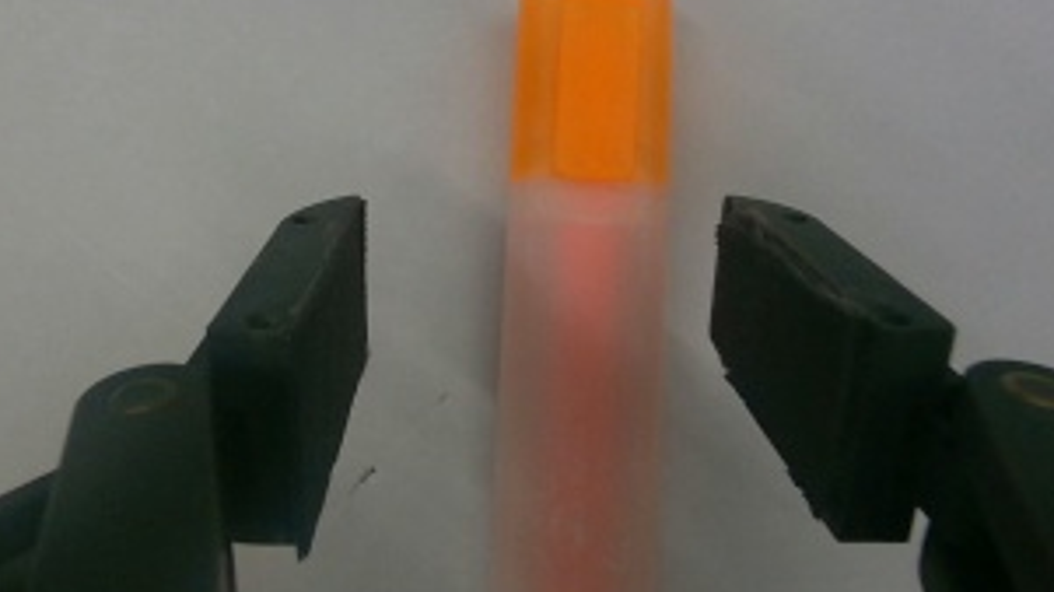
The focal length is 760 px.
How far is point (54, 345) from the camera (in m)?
0.135
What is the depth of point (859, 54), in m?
0.138
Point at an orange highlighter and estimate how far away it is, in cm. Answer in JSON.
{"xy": [576, 551], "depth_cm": 11.4}
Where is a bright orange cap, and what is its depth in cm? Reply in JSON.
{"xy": [593, 96], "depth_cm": 12.5}
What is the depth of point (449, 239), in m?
0.135
